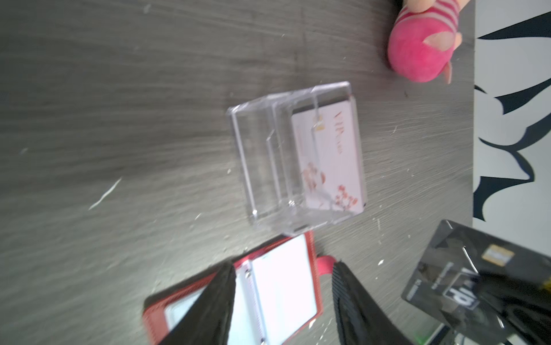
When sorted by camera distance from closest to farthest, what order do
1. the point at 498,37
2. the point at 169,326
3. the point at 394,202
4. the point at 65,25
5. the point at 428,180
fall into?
the point at 65,25 → the point at 169,326 → the point at 394,202 → the point at 428,180 → the point at 498,37

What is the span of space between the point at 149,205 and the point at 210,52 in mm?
124

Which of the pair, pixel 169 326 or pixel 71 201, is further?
pixel 169 326

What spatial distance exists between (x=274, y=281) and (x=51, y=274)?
0.530 ft

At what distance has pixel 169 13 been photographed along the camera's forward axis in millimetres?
144

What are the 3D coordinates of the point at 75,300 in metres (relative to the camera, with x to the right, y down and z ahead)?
(-0.133, 0.082, 0.126)

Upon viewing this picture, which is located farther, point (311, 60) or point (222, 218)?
point (311, 60)

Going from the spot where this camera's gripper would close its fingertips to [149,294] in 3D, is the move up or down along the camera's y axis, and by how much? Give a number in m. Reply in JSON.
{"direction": "down", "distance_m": 0.040}

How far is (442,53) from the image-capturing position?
0.23 m

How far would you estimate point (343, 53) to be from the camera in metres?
0.23

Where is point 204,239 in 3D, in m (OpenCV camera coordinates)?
(-0.065, 0.058, 0.164)

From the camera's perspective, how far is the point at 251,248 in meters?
0.19

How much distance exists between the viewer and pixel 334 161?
6.45 inches

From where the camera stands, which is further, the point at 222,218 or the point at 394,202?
the point at 394,202

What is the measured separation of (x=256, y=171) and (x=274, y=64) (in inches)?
3.91

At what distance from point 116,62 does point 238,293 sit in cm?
19.1

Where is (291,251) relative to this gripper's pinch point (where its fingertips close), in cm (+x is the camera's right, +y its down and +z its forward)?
(1.3, 3.2, 10.8)

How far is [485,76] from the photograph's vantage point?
469mm

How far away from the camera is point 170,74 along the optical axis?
146 mm

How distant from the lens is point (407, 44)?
238 millimetres

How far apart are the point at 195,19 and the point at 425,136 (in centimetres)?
38.4

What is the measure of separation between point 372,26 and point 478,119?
453 millimetres

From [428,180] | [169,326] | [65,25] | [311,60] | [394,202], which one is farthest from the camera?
[428,180]

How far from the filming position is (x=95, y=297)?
0.13 metres

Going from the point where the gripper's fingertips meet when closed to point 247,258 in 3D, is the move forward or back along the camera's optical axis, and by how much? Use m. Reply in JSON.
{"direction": "forward", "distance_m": 0.089}

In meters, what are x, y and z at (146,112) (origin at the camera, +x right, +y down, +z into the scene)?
(-0.097, -0.037, 0.140)

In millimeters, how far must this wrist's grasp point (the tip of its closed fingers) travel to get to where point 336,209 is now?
98
